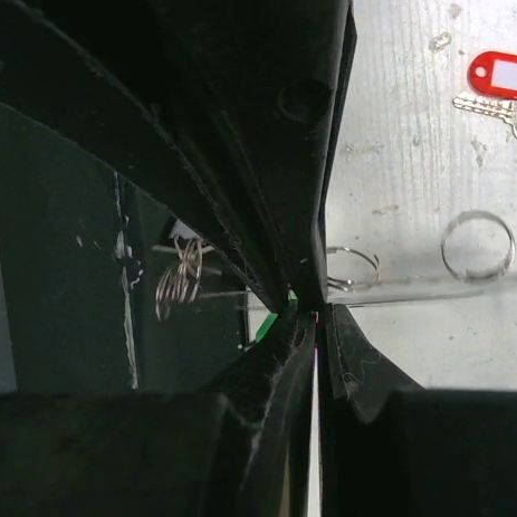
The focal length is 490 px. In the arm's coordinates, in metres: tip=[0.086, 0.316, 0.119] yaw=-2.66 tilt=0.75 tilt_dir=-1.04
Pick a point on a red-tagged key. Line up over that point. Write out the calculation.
Red-tagged key: pixel (509, 76)
Where the gripper would land: (326, 256)
Error right in the picture: about 0.094 m
Error up in the picture: about 0.094 m
Picture right, in the arm's axes = (cos(yaw), sin(yaw)) = (cos(-2.66), sin(-2.66)) = (-0.886, -0.463)
Picture up, in the arm's axes = (-sin(yaw), cos(yaw)) = (0.463, -0.886)
Move = error right * picture right + error up * picture up = 0.094 * (-0.886, -0.463) + 0.094 * (0.463, -0.886) = (-0.040, -0.127) m
Goal = tip + move = (0.086, 0.316) + (-0.040, -0.127) = (0.046, 0.189) m
Length of the move = sqrt((-0.040)^2 + (-0.127)^2) = 0.133 m
Lined up already (within 0.02 m)? 0.133 >= 0.02, so no
